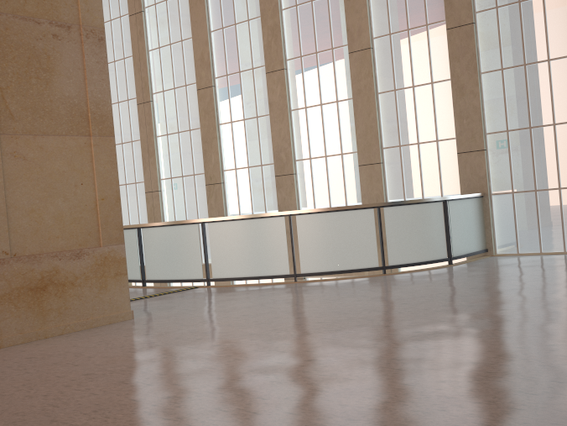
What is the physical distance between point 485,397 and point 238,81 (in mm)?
20616

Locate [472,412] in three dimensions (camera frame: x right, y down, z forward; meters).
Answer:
(1.61, 1.69, 6.39)

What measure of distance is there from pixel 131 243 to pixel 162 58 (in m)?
10.2

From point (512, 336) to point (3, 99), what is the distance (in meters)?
8.82

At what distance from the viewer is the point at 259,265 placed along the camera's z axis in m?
18.6

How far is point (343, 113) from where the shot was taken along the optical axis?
77.5 feet

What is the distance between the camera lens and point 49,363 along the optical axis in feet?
33.7

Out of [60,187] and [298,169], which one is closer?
[60,187]

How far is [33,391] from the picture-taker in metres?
8.57

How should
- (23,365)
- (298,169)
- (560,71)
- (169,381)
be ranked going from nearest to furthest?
(169,381), (23,365), (560,71), (298,169)

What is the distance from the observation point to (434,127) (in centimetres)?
2177

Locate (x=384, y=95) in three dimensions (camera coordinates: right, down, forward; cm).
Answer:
(306, -356, 2271)

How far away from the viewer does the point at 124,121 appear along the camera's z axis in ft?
98.3

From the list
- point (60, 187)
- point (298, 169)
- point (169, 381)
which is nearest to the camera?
point (169, 381)

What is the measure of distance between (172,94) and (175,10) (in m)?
3.12

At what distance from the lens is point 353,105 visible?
23.2 meters

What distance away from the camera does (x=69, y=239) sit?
519 inches

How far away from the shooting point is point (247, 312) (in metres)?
13.8

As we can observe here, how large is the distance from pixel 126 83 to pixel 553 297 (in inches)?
845

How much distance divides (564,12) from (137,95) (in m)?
16.3

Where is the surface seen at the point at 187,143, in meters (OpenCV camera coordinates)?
(-3.63, -2.63, 27.88)

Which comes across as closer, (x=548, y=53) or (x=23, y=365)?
(x=23, y=365)

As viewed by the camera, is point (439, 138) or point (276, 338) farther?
point (439, 138)
